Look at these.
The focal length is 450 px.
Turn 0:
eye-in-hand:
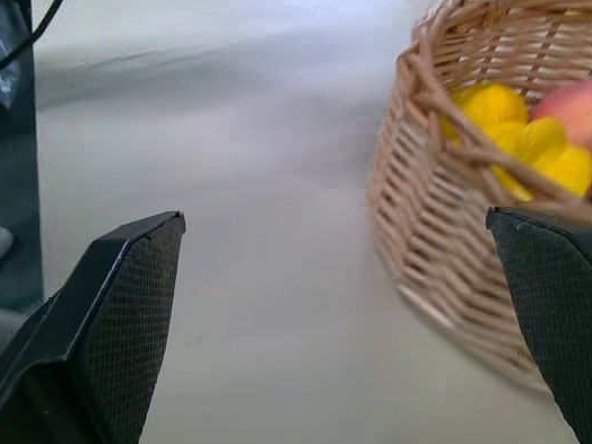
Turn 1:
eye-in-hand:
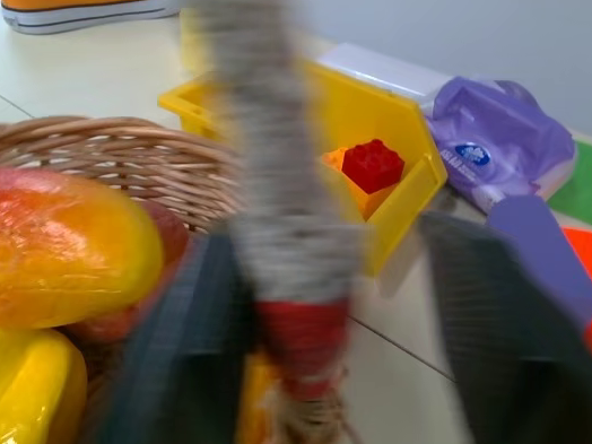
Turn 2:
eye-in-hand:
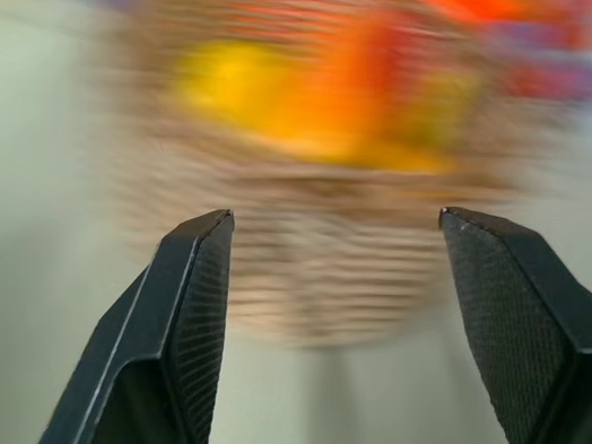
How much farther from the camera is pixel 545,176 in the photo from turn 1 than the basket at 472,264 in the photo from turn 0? 18.1 cm
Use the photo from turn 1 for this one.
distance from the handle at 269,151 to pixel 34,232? 12.0 cm
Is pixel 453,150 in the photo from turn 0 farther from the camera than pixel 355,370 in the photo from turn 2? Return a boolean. false
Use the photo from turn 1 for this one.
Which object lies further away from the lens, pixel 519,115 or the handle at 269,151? pixel 519,115
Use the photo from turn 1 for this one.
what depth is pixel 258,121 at 6.4 cm
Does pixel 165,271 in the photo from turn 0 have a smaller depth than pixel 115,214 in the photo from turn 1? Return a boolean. true
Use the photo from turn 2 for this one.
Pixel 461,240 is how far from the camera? 9.2 cm
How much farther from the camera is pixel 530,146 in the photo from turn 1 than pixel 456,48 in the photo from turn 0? 10.6 cm
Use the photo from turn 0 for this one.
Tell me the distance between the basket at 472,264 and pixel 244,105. 21.6 cm
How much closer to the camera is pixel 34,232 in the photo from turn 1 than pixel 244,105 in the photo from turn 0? 17.7 cm
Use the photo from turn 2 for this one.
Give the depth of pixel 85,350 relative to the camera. 6.0 cm
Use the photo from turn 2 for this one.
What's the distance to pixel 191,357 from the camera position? 6.7 cm
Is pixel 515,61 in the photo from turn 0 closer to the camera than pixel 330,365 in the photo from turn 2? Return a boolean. false
